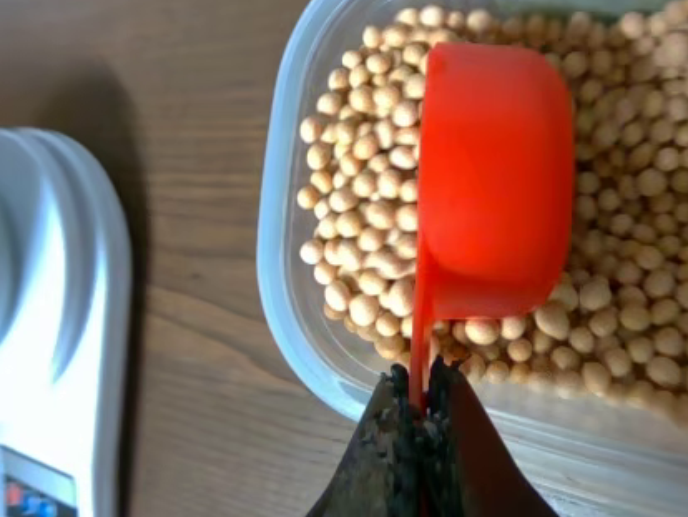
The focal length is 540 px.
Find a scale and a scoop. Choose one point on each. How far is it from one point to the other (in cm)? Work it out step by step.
Scale: at (22, 416), depth ≈ 25.8 cm
Scoop: at (496, 122), depth ≈ 9.6 cm
Gap across the image ≈ 23.0 cm
Depth gap = 25.8 - 9.6 = 16.2 cm
Total distance = √(gap across the image² + depth gap²) = √(23.0² + 16.2²) = 28.1 cm
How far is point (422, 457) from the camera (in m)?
0.071
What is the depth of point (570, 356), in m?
0.126
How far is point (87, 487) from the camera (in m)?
0.240
